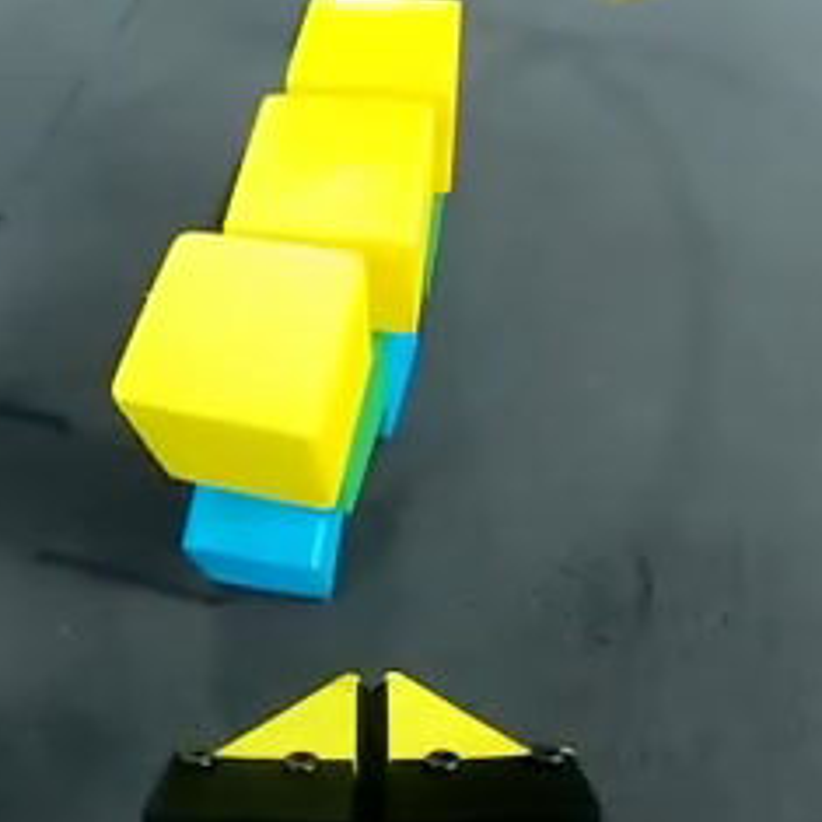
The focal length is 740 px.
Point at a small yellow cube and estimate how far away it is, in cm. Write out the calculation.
Location: (341, 169)
Endpoints: (233, 202), (429, 217)
Size in the image = √((429 − 233)² + (217 − 202)²) = 197 px
Real size ≈ 3.1 cm
Distance from the camera = focal length × real size ÷ size in the image = 740 × 3.1 ÷ 197 = 11.6 cm
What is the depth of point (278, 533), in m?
0.148
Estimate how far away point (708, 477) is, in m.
0.178
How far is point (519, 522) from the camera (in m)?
0.177
